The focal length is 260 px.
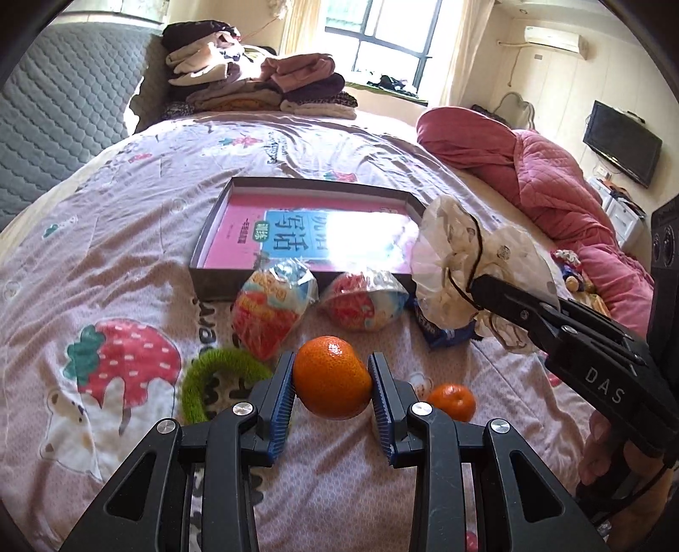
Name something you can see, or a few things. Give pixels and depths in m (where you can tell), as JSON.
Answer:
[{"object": "green fuzzy ring", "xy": [212, 382]}, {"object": "dark shallow tray", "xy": [214, 229], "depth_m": 0.286}, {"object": "small orange", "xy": [452, 401], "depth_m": 0.167}, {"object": "pouch", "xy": [450, 263], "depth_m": 0.138}, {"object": "red quilt", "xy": [531, 170], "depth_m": 0.590}, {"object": "pink book", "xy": [314, 232], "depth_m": 0.327}]

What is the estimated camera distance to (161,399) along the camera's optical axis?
0.144m

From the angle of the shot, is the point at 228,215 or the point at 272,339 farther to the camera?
the point at 228,215

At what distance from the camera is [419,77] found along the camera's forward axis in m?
2.560

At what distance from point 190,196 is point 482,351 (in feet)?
1.445

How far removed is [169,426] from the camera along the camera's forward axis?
0.063 meters

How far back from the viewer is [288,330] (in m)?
0.180

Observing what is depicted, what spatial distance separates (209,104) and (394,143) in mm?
931

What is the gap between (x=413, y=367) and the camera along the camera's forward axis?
0.208m

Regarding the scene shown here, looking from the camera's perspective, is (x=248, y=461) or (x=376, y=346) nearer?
(x=248, y=461)

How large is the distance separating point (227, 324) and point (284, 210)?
0.211 metres

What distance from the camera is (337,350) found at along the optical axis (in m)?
0.105

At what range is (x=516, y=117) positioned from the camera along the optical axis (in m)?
2.270

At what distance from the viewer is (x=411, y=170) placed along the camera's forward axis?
1.957ft

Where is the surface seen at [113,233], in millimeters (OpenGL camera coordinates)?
(-296, 77, -249)

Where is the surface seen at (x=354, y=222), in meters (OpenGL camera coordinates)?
(0.027, 0.097, -0.361)

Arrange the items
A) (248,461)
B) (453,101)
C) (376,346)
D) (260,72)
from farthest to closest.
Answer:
(453,101), (260,72), (376,346), (248,461)
